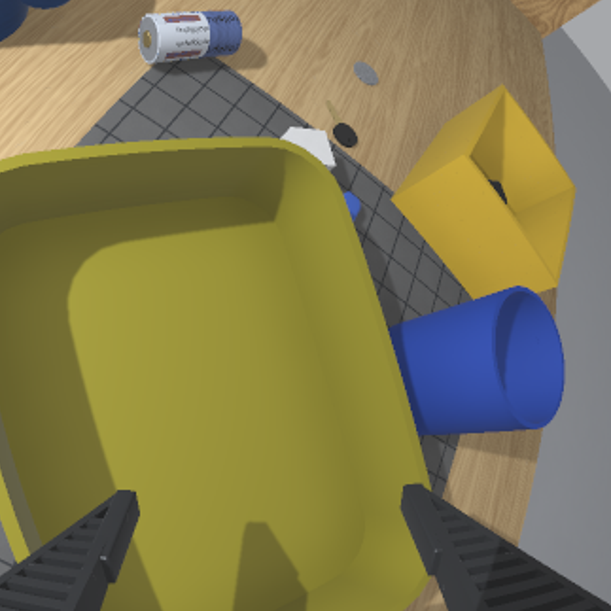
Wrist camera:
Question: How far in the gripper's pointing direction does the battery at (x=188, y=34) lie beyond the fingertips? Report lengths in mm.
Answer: around 162 mm

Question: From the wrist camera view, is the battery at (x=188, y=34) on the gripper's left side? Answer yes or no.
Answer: yes

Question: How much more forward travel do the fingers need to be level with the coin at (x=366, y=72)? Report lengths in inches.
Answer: around 11.0 in

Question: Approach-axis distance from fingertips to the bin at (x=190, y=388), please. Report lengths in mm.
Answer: around 95 mm

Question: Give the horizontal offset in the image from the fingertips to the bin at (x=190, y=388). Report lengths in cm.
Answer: left 3.9 cm

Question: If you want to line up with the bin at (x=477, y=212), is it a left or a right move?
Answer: right

